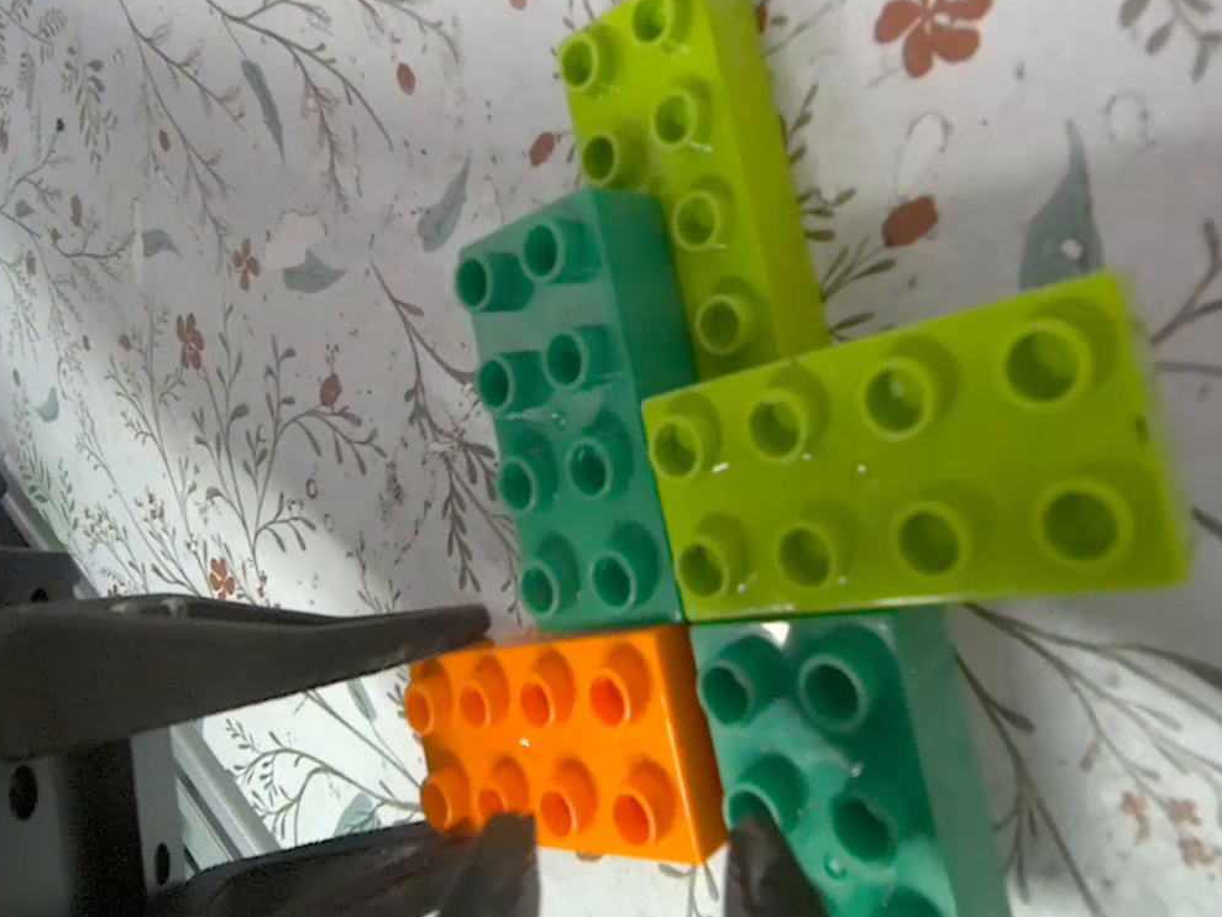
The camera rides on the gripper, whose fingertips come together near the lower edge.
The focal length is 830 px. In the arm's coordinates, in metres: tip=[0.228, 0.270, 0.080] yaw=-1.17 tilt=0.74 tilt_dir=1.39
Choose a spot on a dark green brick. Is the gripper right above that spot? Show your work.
Dark green brick: pixel (868, 823)
Where the gripper would land: (745, 778)
Error right in the picture ≈ 0.017 m
Error up in the picture ≈ -0.002 m
Picture right, in the arm's axes = (cos(yaw), sin(yaw)) = (cos(-1.17), sin(-1.17)) = (0.390, -0.921)
Picture up, in the arm's axes = (-sin(yaw), cos(yaw)) = (0.921, 0.390)
Move = error right × picture right + error up × picture up = 0.017 × (0.390, -0.921) + (-0.002) × (0.921, 0.390) = (0.005, -0.016) m
Target = tip + move = (0.228, 0.270) + (0.005, -0.016) = (0.233, 0.254) m
Length of the move = √(0.005² + (-0.016)²) = 0.017 m
Lined up (within 0.02 m)? 0.017 < 0.02, so yes
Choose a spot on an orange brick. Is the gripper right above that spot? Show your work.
Orange brick: pixel (564, 735)
Where the gripper would land: (745, 778)
Error right in the picture ≈ -0.032 m
Error up in the picture ≈ -0.003 m
Picture right, in the arm's axes = (cos(yaw), sin(yaw)) = (cos(-1.17), sin(-1.17)) = (0.390, -0.921)
Picture up, in the arm's axes = (-sin(yaw), cos(yaw)) = (0.921, 0.390)
Move = error right × picture right + error up × picture up = -0.032 × (0.390, -0.921) + (-0.003) × (0.921, 0.390) = (-0.015, 0.028) m
Target = tip + move = (0.228, 0.270) + (-0.015, 0.028) = (0.213, 0.298) m
Length of the move = √((-0.015)² + 0.028²) = 0.032 m
Lined up (within 0.02 m)? 0.032 ≥ 0.02, so no
